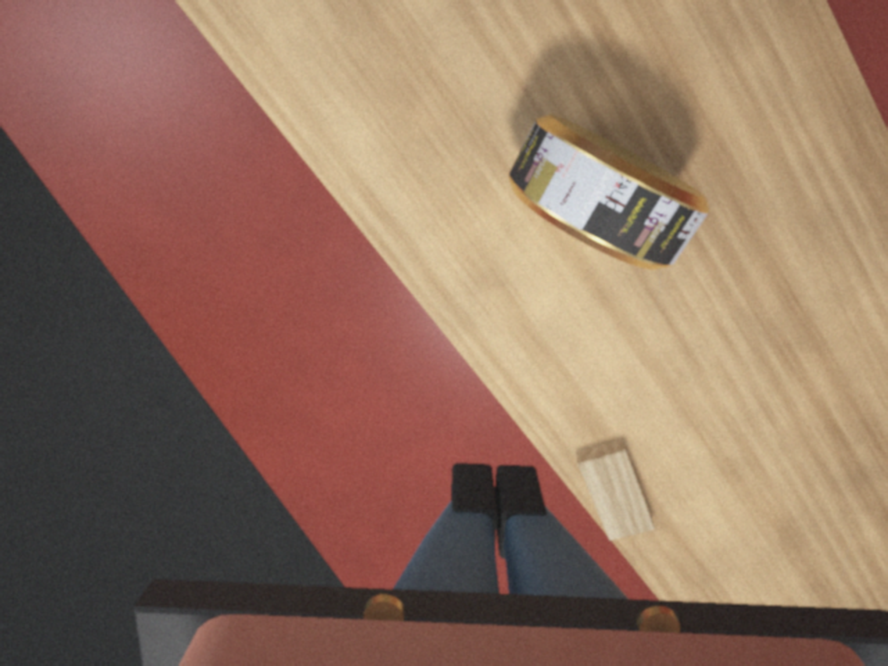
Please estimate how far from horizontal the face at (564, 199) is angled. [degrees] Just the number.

30

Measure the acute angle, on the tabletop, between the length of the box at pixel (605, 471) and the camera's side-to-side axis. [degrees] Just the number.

66

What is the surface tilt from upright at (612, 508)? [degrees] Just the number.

90

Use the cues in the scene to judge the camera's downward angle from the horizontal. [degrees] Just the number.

64

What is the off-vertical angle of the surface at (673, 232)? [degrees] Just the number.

54

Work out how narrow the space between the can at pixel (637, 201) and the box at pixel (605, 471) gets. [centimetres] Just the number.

13

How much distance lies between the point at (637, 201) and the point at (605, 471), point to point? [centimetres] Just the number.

20

